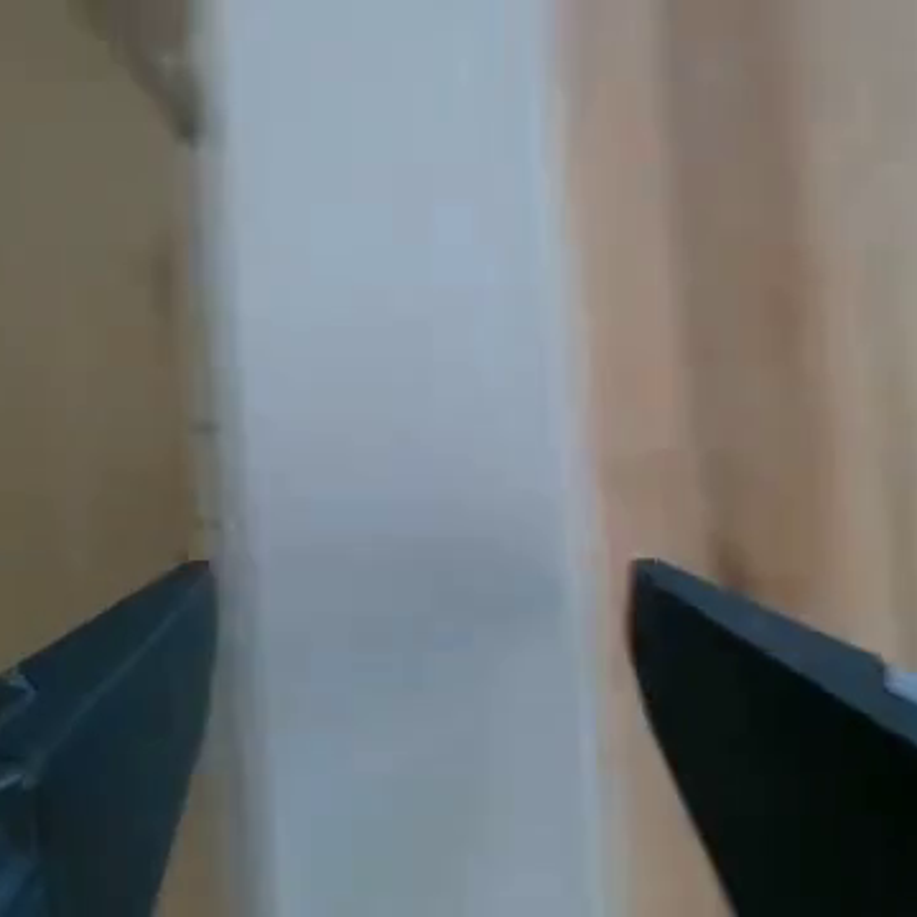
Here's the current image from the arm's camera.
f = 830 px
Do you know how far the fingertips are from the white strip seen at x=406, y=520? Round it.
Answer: 5 cm
